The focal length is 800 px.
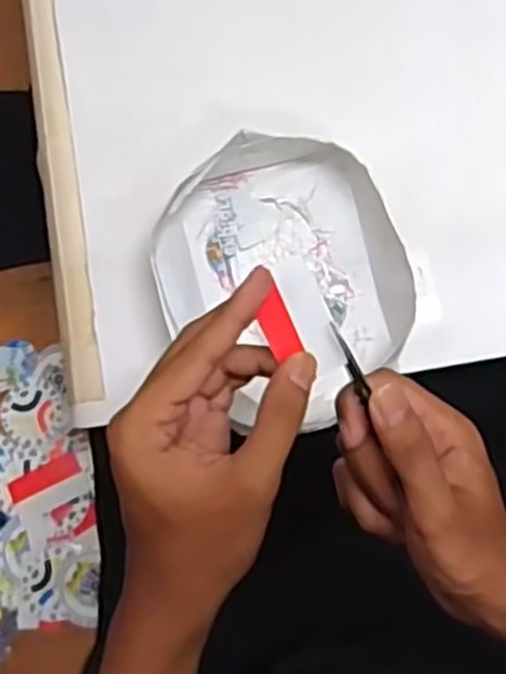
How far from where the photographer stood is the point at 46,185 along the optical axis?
1.983 feet

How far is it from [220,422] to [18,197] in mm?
427

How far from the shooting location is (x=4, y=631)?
711 millimetres

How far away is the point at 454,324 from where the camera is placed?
1.819 feet

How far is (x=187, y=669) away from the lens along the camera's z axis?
37.7 centimetres

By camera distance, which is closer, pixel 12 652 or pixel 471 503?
pixel 471 503

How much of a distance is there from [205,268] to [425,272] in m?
0.155

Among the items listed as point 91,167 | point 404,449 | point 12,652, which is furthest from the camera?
point 12,652

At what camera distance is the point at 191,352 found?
36.3 centimetres

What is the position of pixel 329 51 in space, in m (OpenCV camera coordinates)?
(0.057, -0.214, 0.580)

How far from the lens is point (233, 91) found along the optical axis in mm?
582

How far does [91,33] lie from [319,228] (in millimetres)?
229

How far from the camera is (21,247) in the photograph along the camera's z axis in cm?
75.0

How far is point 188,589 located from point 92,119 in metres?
0.362

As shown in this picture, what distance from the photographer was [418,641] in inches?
19.43

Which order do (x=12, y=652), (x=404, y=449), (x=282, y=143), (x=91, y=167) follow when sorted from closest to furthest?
(x=404, y=449)
(x=282, y=143)
(x=91, y=167)
(x=12, y=652)

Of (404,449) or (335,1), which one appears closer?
(404,449)

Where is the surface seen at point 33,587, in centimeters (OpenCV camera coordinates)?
(-18.1, 20.6, 70.7)

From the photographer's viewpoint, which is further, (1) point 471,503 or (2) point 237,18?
(2) point 237,18

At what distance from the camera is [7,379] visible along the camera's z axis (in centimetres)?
73.9

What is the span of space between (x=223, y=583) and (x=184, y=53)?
1.282 ft

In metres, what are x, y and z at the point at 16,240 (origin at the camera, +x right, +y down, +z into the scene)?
(-0.218, -0.090, 0.751)

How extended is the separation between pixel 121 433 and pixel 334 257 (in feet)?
0.820
